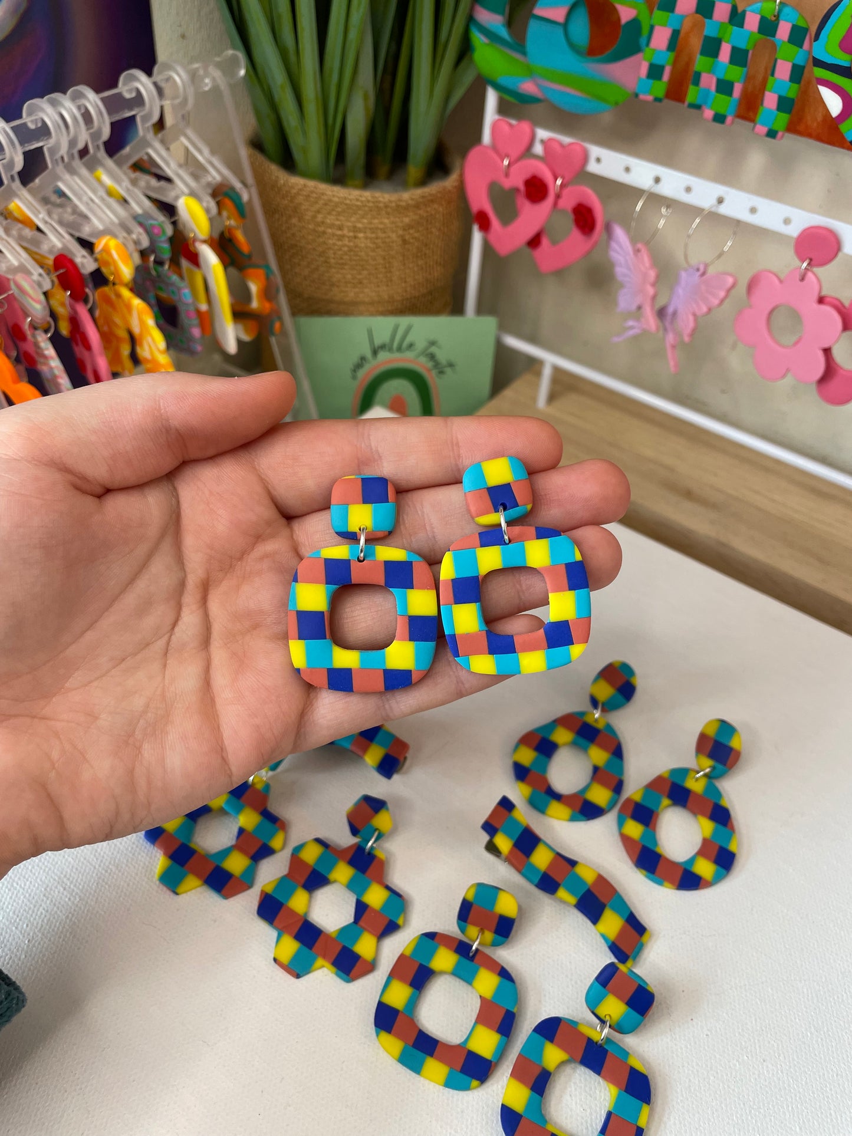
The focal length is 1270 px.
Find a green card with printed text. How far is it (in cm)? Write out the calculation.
Position in the image: (398, 361)
Endpoints: (305, 361), (493, 364)
Span in the image = sqrt((493 - 305)^2 + (364 - 361)^2) = 188 px
True span ≈ 8.5 cm
Depth = focal length * true span / span in the image = 1270 * 8.5 / 188 = 57.4 cm
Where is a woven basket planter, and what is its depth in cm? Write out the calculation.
Position in the image: (362, 243)
Endpoints: (267, 220), (456, 264)
Span in the image = sqrt((456 - 267)^2 + (264 - 220)^2) = 194 px
True span ≈ 8.3 cm
Depth = focal length * true span / span in the image = 1270 * 8.3 / 194 = 54.3 cm
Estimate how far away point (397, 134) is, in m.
0.547
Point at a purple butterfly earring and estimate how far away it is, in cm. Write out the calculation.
Position in the image: (693, 293)
Endpoints: (670, 368), (720, 198)
Span in the image = sqrt((720 - 670)^2 + (368 - 198)^2) = 177 px
True span ≈ 6.5 cm
Depth = focal length * true span / span in the image = 1270 * 6.5 / 177 = 46.6 cm
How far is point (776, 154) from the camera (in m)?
0.483
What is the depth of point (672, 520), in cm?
52.4
